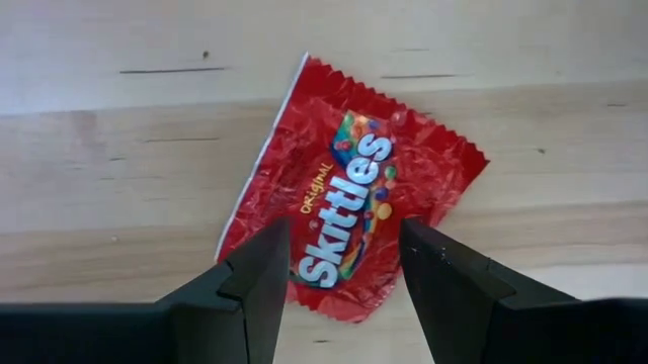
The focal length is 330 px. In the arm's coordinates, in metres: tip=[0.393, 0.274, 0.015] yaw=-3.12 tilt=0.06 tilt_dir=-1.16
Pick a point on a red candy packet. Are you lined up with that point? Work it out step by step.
Red candy packet: at (344, 212)
Where the gripper would land: (353, 228)
Error right in the image ≈ -0.003 m
Error up in the image ≈ 0.006 m
Image right, in the arm's axes = (cos(yaw), sin(yaw)) = (cos(-3.12), sin(-3.12)) = (-1.000, -0.022)
Image up, in the arm's axes = (-sin(yaw), cos(yaw)) = (0.022, -1.000)
Move = error right * image right + error up * image up = -0.003 * (-1.000, -0.022) + 0.006 * (0.022, -1.000) = (0.003, -0.006) m
Target = tip + move = (0.393, 0.274) + (0.003, -0.006) = (0.396, 0.268) m
Length of the move = sqrt(0.003^2 + (-0.006)^2) = 0.007 m
Lined up (within 0.02 m)? 0.007 < 0.02, so yes
